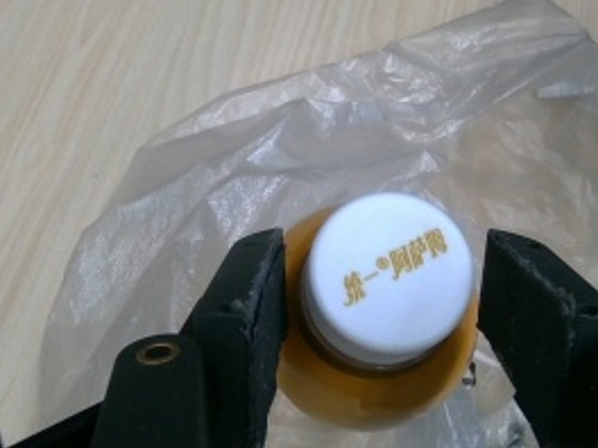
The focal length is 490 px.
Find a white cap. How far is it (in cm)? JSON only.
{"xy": [386, 277], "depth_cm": 8.0}
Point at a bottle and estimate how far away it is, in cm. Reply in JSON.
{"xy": [379, 340], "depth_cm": 7.8}
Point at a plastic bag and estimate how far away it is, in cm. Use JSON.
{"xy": [470, 118], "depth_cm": 26.9}
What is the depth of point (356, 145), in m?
0.237
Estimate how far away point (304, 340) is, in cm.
9.4
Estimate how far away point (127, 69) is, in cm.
28.6
